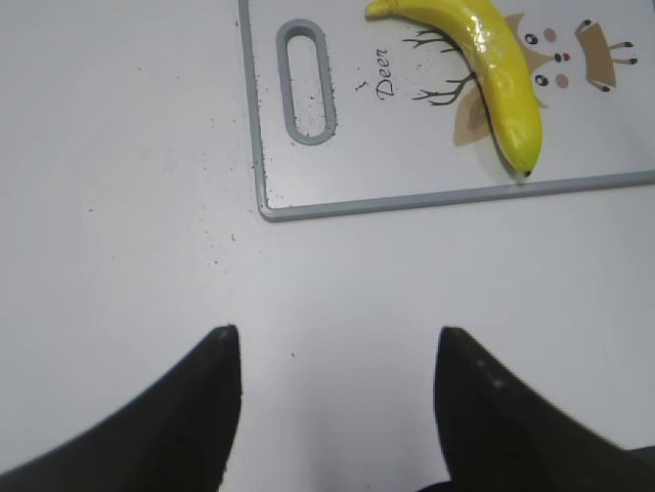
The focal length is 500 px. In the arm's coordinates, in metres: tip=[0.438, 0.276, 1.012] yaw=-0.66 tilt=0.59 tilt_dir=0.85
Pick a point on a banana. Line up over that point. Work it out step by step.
Banana: at (476, 26)
Spot straight below the gripper: (320, 354)
Offset right in the image ≈ 0.115 m
Offset up in the image ≈ 0.244 m
Image right, in the arm's axes = (cos(yaw), sin(yaw)) = (cos(-0.66), sin(-0.66)) = (0.790, -0.613)
Image up, in the arm's axes = (-sin(yaw), cos(yaw)) = (0.613, 0.790)
Move = offset right × image right + offset up × image up = 0.115 × (0.790, -0.613) + 0.244 × (0.613, 0.790) = (0.240, 0.122) m
Goal = tip + move = (0.438, 0.276) + (0.240, 0.122) = (0.678, 0.398) m
Length of the move = √(0.240² + 0.122²) = 0.269 m
Lined up before moving (within 0.02 m)? 0.269 ≥ 0.02, so no
